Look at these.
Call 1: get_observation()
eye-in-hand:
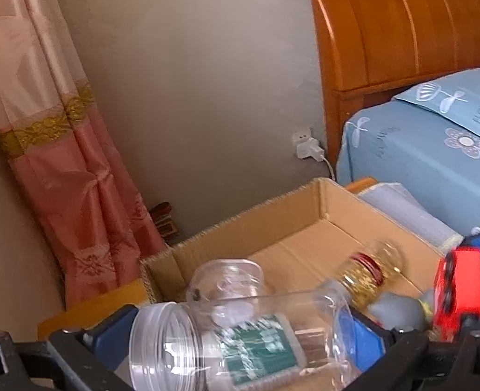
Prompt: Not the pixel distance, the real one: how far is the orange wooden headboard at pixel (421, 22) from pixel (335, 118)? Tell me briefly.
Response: Close to 20.2 in.

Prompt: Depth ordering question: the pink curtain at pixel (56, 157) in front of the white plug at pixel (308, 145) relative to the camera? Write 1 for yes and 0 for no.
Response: 1

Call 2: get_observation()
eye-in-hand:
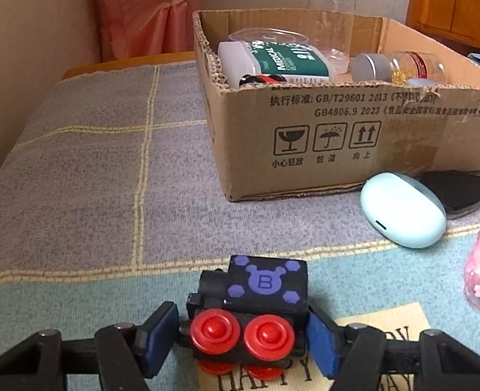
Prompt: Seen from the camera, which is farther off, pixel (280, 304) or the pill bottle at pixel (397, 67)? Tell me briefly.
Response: I think the pill bottle at pixel (397, 67).

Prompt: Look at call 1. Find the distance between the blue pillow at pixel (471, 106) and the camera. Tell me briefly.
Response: 32.6 in, roughly.

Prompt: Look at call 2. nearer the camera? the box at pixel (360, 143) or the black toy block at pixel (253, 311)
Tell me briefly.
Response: That's the black toy block.

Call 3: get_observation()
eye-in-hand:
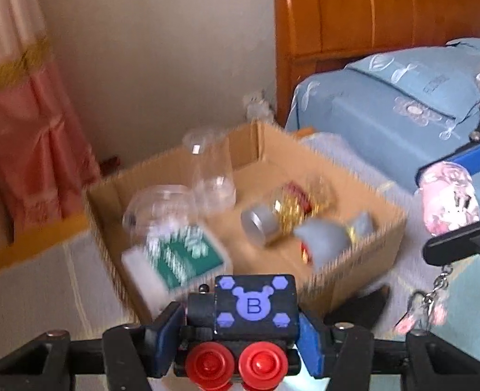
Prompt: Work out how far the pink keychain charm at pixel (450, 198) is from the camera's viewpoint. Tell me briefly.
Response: Approximately 6.3 in.

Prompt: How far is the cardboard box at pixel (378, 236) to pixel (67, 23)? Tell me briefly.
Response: The distance is about 38.0 in.

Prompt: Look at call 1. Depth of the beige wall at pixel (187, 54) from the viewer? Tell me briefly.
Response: About 37.9 in from the camera.

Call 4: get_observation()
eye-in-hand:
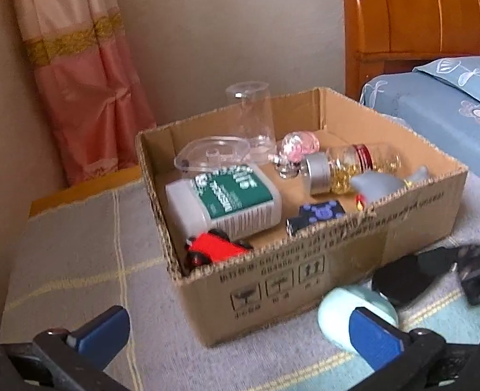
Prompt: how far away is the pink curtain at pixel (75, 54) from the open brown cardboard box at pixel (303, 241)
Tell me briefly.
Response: Roughly 25.2 in in a straight line.

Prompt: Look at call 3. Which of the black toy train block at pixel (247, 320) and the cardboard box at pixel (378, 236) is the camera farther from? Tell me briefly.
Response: The cardboard box.

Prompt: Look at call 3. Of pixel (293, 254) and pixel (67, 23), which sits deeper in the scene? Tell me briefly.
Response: I think pixel (67, 23).

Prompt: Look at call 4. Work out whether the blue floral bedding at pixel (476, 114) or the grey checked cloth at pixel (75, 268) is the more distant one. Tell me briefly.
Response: It would be the blue floral bedding.

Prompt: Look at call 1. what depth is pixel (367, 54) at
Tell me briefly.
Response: The depth is 38.3 in.

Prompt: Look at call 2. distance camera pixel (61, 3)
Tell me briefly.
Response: 19.3 in or so.

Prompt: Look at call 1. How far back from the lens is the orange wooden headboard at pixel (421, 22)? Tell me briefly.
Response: Looks like 39.8 in.

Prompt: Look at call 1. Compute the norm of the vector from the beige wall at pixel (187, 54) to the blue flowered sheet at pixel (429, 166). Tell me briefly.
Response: roughly 28.7 in

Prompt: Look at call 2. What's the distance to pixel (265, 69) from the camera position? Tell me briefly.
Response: About 9.3 in from the camera.

